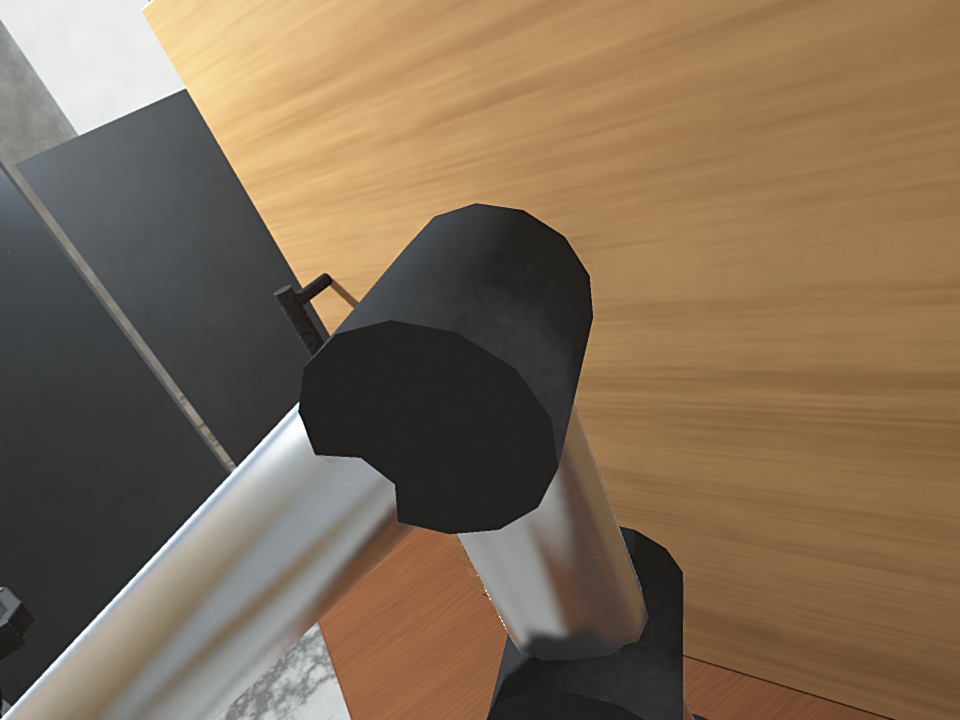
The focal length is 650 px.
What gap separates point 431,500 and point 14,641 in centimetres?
38.2

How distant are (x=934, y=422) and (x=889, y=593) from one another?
10.4 centimetres

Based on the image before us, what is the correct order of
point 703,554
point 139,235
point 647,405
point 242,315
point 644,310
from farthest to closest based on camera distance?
point 242,315 → point 139,235 → point 703,554 → point 647,405 → point 644,310

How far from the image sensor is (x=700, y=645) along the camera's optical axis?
400mm

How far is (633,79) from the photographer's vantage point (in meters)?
0.219

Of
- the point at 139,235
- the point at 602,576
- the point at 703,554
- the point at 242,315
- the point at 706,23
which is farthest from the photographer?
the point at 242,315

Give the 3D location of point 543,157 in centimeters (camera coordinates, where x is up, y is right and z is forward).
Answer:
(8.0, 2.5, 25.6)

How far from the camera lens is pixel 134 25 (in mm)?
1766

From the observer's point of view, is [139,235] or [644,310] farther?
[139,235]

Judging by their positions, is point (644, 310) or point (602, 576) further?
point (644, 310)

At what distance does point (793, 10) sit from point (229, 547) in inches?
8.88

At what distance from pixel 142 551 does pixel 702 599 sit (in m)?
1.369

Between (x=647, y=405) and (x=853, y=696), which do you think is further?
(x=853, y=696)

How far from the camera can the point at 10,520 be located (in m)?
1.279

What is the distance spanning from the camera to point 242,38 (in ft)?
1.005

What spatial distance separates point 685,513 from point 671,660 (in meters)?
0.101

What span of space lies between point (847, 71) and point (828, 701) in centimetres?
33.9

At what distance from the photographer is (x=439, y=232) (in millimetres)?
204

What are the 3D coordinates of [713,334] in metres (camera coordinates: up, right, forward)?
(0.010, 0.094, 0.261)

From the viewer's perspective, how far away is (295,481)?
0.623 ft

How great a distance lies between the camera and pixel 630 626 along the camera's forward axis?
9.32 inches

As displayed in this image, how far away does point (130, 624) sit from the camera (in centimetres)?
20.7

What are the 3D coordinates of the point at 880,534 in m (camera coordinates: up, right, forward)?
(-0.074, 0.169, 0.275)
